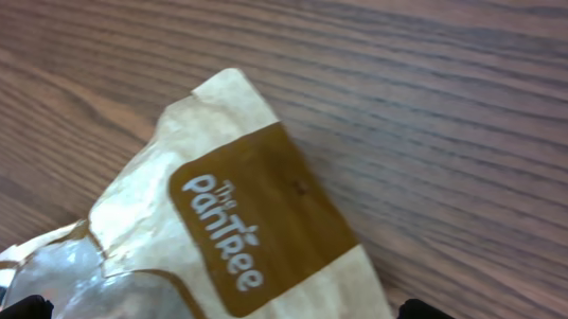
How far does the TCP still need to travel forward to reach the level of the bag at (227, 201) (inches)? 2.4
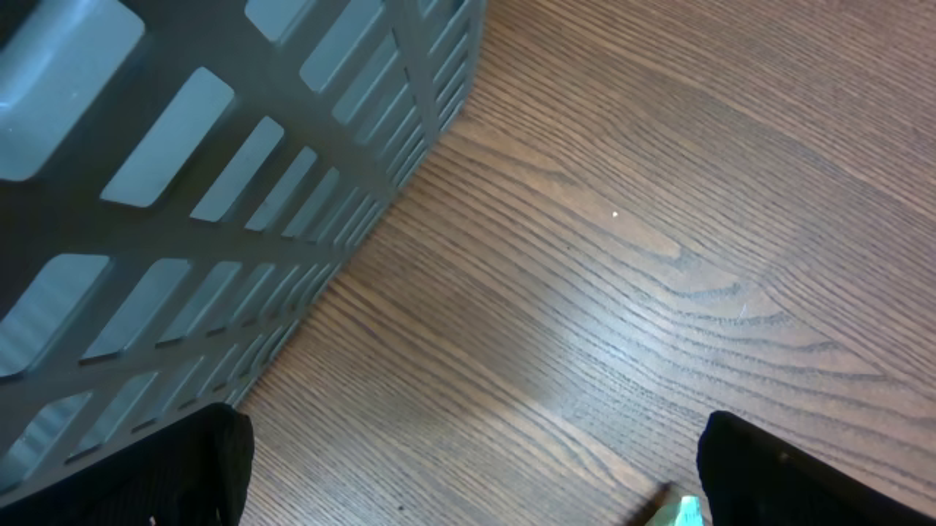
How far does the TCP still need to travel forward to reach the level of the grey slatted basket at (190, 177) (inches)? 1.2
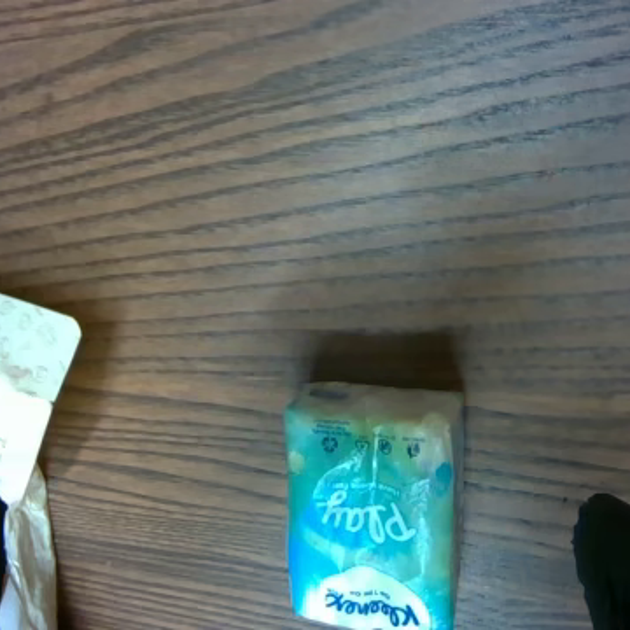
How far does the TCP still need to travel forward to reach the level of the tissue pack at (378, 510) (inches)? 1.7
